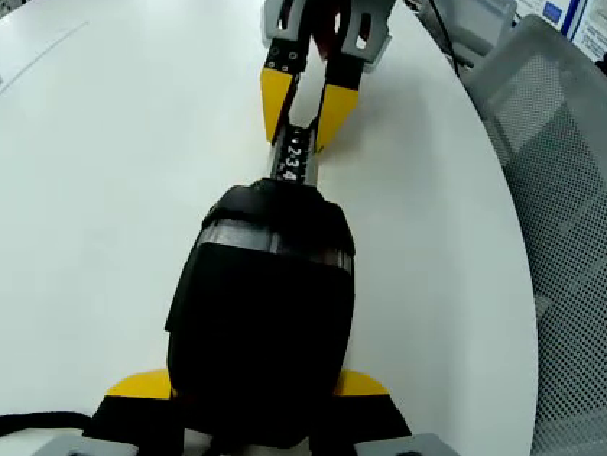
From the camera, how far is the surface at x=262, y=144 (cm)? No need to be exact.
Roughly 21 centimetres.
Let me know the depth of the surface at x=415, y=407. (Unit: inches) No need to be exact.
Roughly 5 inches.
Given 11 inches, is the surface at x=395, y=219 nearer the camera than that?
Yes.
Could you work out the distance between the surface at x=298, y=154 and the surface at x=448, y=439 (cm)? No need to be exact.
Roughly 20 centimetres.
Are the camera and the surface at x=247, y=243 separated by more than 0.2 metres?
No.
